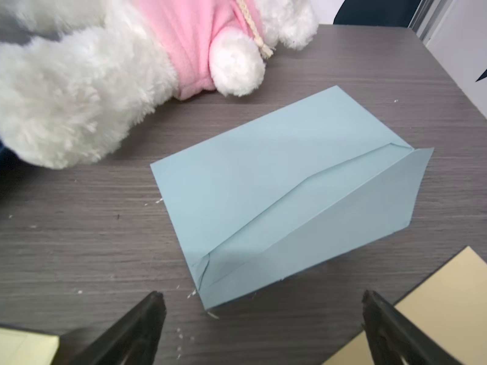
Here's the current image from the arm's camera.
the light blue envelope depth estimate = 16.3cm
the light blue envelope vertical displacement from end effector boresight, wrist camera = Up: 0.9cm
